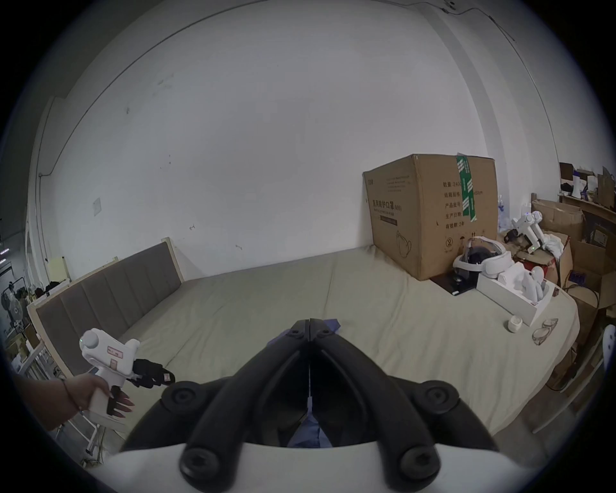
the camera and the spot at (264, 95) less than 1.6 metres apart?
yes
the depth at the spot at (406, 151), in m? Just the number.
1.057
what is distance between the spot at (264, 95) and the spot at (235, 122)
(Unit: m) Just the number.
0.277
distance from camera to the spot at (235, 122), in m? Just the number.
0.993
